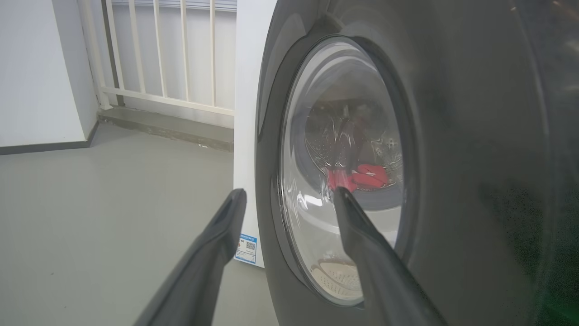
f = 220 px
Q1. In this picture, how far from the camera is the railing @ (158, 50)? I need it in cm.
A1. The camera is separated from the railing @ (158, 50) by 126 cm.

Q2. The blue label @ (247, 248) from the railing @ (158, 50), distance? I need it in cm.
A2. Measured in 3D, the distance from the blue label @ (247, 248) to the railing @ (158, 50) is 130 cm.

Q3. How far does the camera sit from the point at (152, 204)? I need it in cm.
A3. From the look of it, the point at (152, 204) is 90 cm from the camera.

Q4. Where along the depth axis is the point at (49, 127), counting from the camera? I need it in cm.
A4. Relative to the camera, the point at (49, 127) sits at a depth of 119 cm.

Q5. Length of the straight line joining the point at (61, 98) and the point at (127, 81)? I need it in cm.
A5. The distance from the point at (61, 98) to the point at (127, 81) is 36 cm.

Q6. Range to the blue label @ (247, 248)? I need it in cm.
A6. The estimated depth of the blue label @ (247, 248) from the camera is 65 cm.

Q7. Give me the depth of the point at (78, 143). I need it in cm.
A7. The scene depth at the point at (78, 143) is 125 cm.

